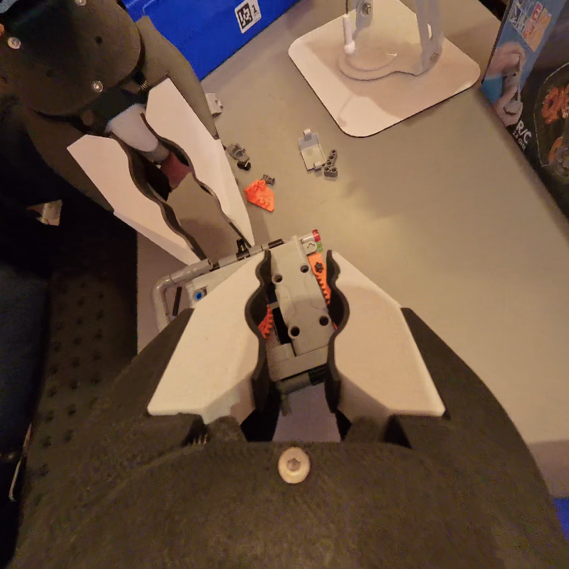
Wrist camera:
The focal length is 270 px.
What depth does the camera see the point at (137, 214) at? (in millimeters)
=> Its depth is about 158 millimeters.
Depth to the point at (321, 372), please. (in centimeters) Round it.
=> The depth is 14 centimeters.
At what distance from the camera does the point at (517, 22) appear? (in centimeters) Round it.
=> I'd estimate 21 centimeters.
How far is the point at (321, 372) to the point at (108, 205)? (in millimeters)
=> Approximately 149 millimeters.
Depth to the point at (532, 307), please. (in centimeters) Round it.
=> Maybe 20 centimeters.
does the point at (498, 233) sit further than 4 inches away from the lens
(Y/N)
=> Y.
